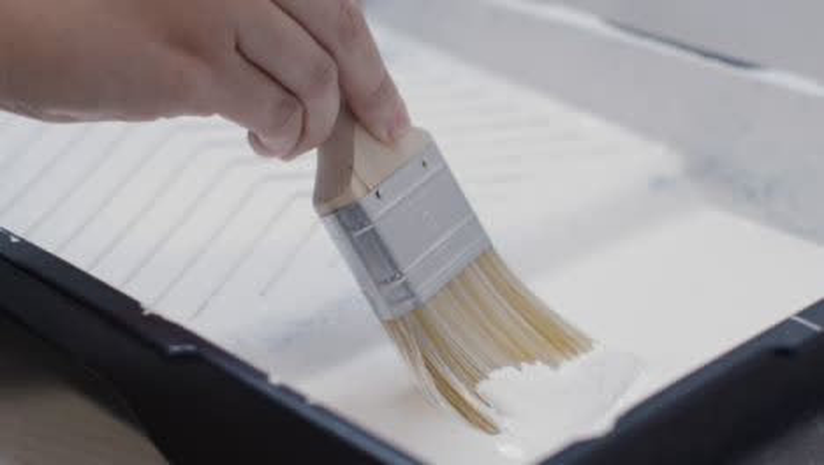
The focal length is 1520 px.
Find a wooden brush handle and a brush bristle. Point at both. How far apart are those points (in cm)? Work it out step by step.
Wooden brush handle: pixel (358, 162), depth ≈ 48.9 cm
Brush bristle: pixel (479, 335), depth ≈ 50.6 cm
Difference in the image plane ≈ 6.9 cm
Depth difference = 50.6 − 48.9 = 1.7 cm
Straight-line distance = √(difference in the image plane² + depth difference²) = √(6.9² + 1.7²) = 7.1 cm
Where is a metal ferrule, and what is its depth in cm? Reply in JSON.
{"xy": [409, 235], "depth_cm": 49.2}
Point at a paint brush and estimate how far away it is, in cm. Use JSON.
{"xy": [434, 266], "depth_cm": 49.9}
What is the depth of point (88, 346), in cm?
49.2
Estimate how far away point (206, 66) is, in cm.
46.2
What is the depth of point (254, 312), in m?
0.553
